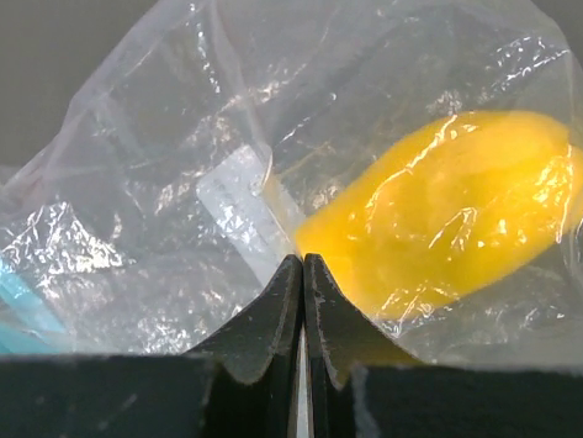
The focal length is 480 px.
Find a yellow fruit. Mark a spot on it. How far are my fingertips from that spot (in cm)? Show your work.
Where the fingertips would meet: at (303, 264), depth ≈ 14.9 cm
Yellow fruit: at (457, 209), depth ≈ 20.4 cm
Ahead = object depth - fingertip depth = 20.4 - 14.9 = 5.5 cm
Right of the fingertips ≈ 6.4 cm
Down from the fingertips ≈ -1.6 cm
Straight-line distance = √(ahead² + right² + down²) = √(5.5² + 6.4² + (-1.6)²) = 8.6 cm
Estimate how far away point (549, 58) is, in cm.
20.5
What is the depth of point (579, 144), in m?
0.200
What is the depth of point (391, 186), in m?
0.210
